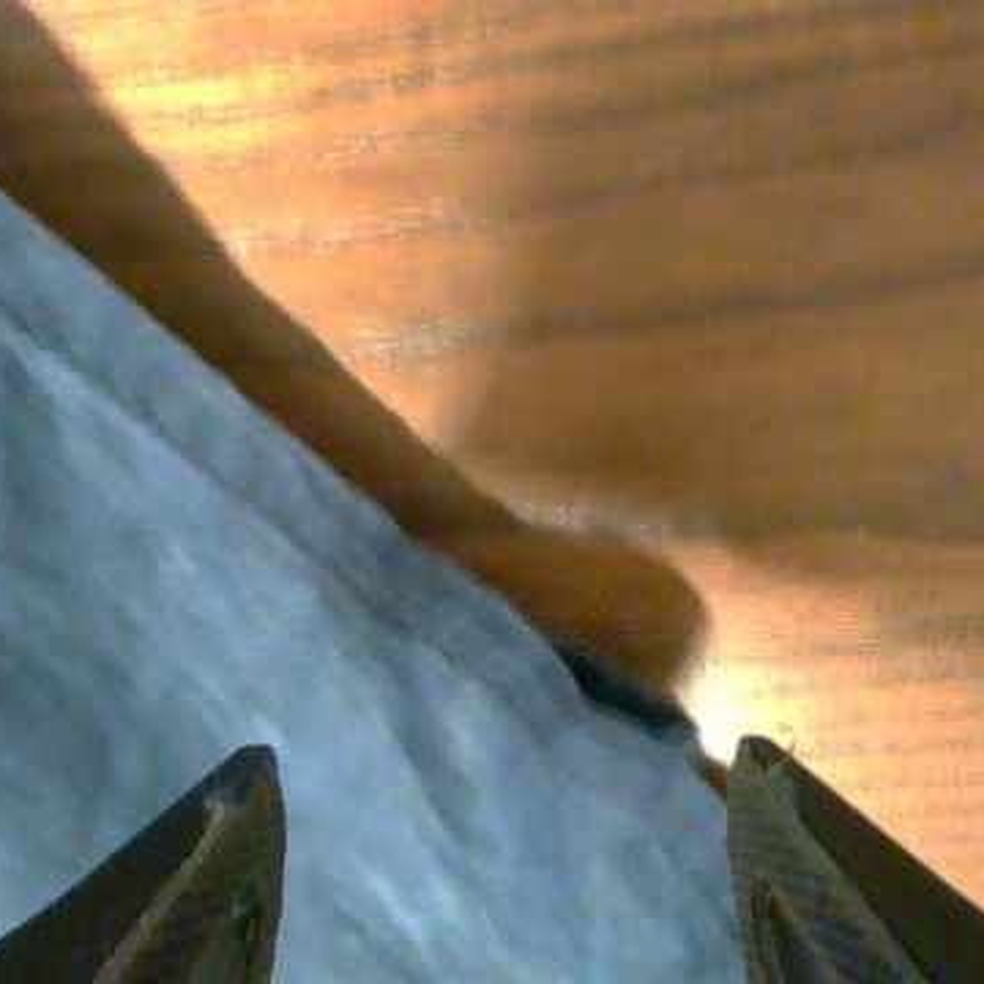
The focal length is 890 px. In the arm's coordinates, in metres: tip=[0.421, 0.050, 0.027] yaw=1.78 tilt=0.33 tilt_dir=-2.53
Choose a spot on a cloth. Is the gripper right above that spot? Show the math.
Cloth: at (20, 583)
Spot straight below the gripper: (533, 695)
Error right in the picture ≈ -0.082 m
Error up in the picture ≈ 0.013 m
Picture right, in the arm's axes = (cos(yaw), sin(yaw)) = (cos(1.78), sin(1.78)) = (-0.208, 0.978)
Picture up, in the arm's axes = (-sin(yaw), cos(yaw)) = (-0.978, -0.208)
Move = error right · picture right + error up · picture up = -0.082 · (-0.208, 0.978) + 0.013 · (-0.978, -0.208) = (0.004, -0.083) m
Target = tip + move = (0.421, 0.050) + (0.004, -0.083) = (0.425, -0.033) m
Distance to move = √(0.004² + (-0.083)²) = 0.083 m
Lined up (within 0.02 m)? 0.083 ≥ 0.02, so no
